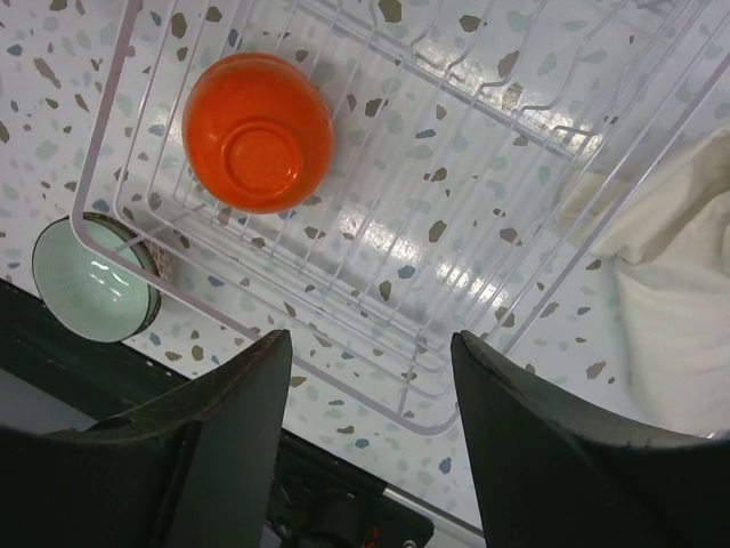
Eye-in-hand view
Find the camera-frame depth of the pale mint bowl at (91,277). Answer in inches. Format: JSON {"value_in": 15.7}
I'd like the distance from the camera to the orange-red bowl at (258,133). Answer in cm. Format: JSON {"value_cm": 28.6}
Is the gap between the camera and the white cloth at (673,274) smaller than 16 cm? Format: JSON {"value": false}
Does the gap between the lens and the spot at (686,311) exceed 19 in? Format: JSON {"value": false}
